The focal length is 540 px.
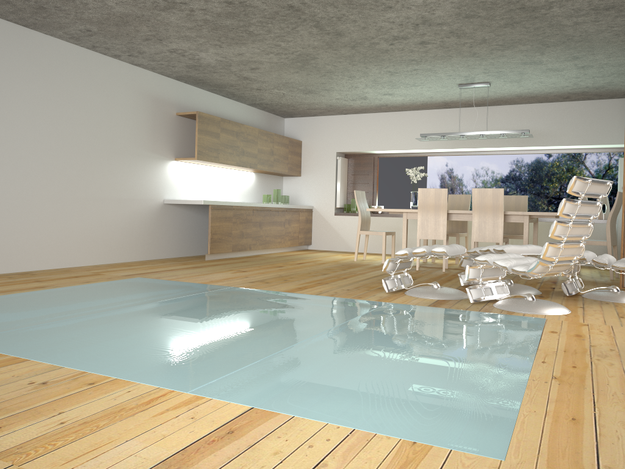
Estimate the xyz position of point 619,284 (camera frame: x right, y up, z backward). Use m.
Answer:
(3.02, -0.66, -5.32)

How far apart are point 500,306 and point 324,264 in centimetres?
339

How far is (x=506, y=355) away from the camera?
2.65 m

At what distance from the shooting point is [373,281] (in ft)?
18.0

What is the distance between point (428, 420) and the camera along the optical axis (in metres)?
1.78

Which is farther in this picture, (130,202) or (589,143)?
(589,143)

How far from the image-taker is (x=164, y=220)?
24.0 feet

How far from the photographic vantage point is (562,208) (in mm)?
3638

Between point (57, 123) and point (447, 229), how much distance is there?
217 inches

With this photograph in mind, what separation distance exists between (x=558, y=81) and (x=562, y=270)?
3843 mm

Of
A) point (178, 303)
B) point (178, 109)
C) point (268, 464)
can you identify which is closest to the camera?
point (268, 464)

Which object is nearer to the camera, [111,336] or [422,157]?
[111,336]

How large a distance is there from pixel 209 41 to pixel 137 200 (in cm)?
230

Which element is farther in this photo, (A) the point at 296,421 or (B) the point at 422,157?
(B) the point at 422,157

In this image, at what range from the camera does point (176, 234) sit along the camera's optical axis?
7552 mm

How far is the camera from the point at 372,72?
679 centimetres

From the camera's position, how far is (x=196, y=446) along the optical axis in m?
1.54

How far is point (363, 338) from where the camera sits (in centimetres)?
294

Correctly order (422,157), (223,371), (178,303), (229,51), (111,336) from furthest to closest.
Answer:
(422,157) → (229,51) → (178,303) → (111,336) → (223,371)

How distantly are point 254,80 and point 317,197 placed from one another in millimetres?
3098

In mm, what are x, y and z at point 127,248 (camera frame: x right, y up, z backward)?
(-2302, -372, -6724)

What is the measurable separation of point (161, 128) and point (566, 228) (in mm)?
5283

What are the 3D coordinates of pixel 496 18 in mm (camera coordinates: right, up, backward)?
(1635, 1778, -4806)
